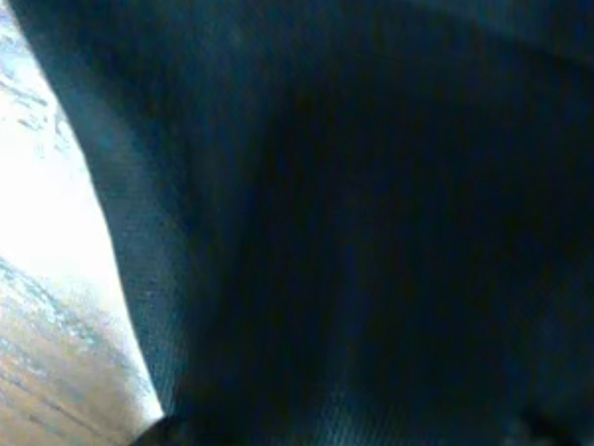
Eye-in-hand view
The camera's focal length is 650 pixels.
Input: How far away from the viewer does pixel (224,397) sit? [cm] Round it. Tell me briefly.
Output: The z-distance from the camera to pixel (224,397) is 12 centimeters.
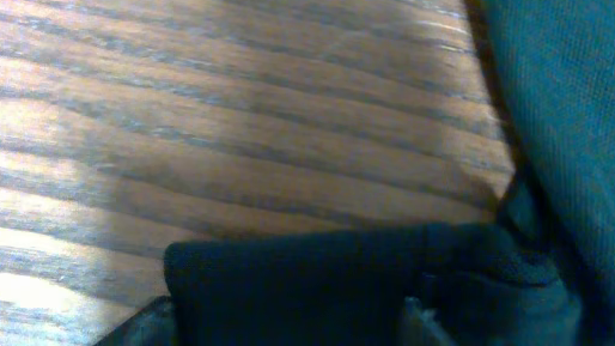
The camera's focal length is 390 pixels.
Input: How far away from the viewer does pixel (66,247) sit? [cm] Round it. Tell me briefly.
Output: The z-distance from the camera to pixel (66,247) is 10 centimeters.
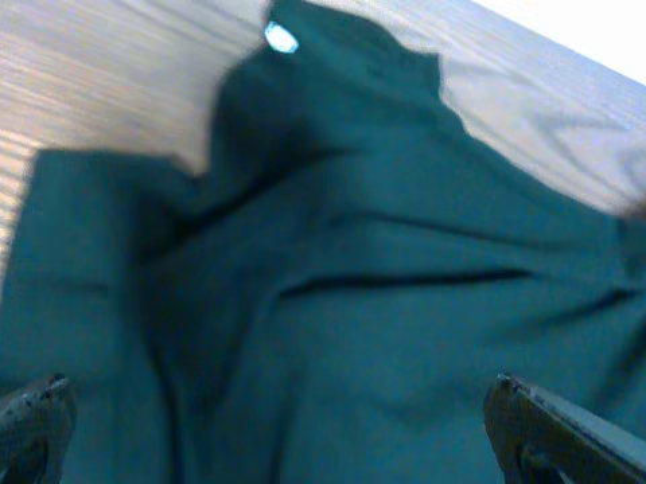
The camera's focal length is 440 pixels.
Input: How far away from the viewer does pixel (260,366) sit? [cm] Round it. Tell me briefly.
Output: The z-distance from the camera to pixel (260,366) is 26 centimeters.
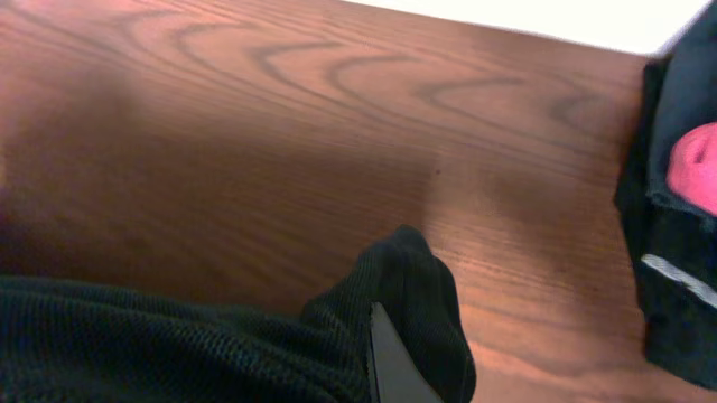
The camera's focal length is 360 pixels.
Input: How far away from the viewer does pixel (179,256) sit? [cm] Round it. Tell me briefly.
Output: The z-distance from the camera to pixel (179,256) is 35 centimeters.
